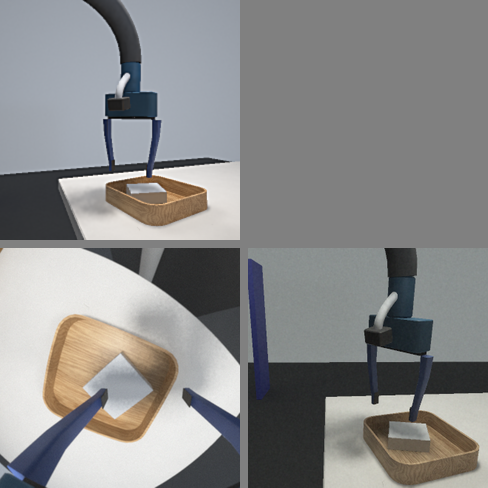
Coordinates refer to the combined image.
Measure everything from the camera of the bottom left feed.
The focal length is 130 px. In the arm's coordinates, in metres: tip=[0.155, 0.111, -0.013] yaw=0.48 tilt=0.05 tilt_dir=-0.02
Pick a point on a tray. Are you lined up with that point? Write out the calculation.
Tray: at (89, 356)
Where the gripper would land: (143, 385)
Offset right in the image ≈ -0.077 m
Offset up in the image ≈ 0.038 m
Image right, in the arm's axes = (cos(yaw), sin(yaw)) = (cos(0.48), sin(0.48)) = (0.887, 0.462)
Image up, in the arm's axes = (-sin(yaw), cos(yaw)) = (-0.462, 0.887)
Move = offset right × image right + offset up × image up = -0.077 × (0.887, 0.462) + 0.038 × (-0.462, 0.887) = (-0.086, -0.002) m
Goal = tip + move = (0.155, 0.111) + (-0.086, -0.002) = (0.069, 0.109) m
Distance to move = √((-0.086)² + (-0.002)²) = 0.086 m
Lined up (within 0.02 m)? 0.086 ≥ 0.02, so no
